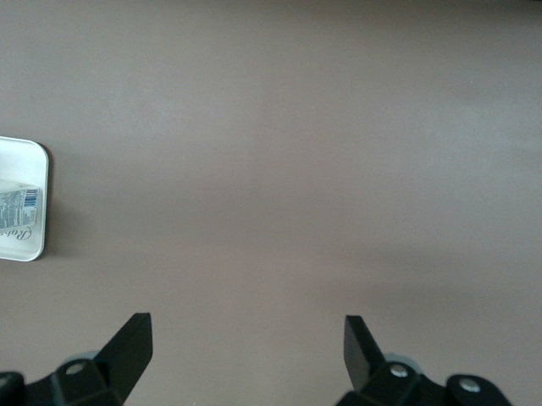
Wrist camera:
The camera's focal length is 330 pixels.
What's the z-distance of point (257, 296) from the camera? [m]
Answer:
It's 0.610 metres away.
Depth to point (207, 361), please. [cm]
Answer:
Somewhere near 62.8 centimetres.
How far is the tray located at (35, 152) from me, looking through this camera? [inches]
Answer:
The depth is 22.6 inches.
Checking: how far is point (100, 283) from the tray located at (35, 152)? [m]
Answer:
About 0.262 metres apart.
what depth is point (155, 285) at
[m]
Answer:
Roughly 0.610 metres.
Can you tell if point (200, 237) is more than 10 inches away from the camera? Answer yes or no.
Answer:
Yes
